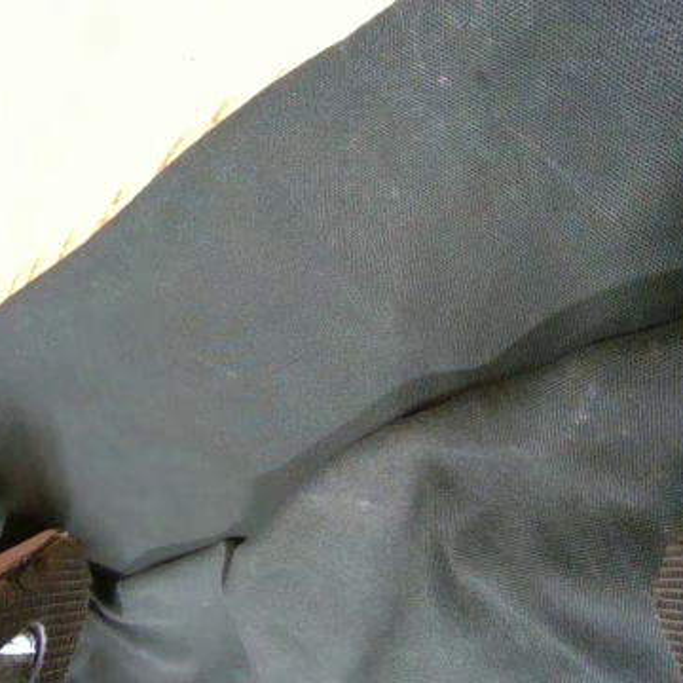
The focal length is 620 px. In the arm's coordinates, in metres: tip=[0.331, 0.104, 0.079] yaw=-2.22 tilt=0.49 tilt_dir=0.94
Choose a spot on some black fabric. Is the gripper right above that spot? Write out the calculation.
Black fabric: pixel (439, 353)
Spot straight below the gripper: (528, 346)
Gap right in the image ≈ -0.025 m
Gap up in the image ≈ -0.008 m
Image right, in the arm's axes = (cos(yaw), sin(yaw)) = (cos(-2.22), sin(-2.22)) = (-0.605, -0.797)
Image up, in the arm's axes = (-sin(yaw), cos(yaw)) = (0.797, -0.605)
Move = gap right · image right + gap up · image up = -0.025 · (-0.605, -0.797) + (-0.008) · (0.797, -0.605) = (0.009, 0.025) m
Goal = tip + move = (0.331, 0.104) + (0.009, 0.025) = (0.340, 0.129) m
Length of the move = √(0.009² + 0.025²) = 0.027 m
Lined up (within 0.02 m)? 0.027 ≥ 0.02, so no
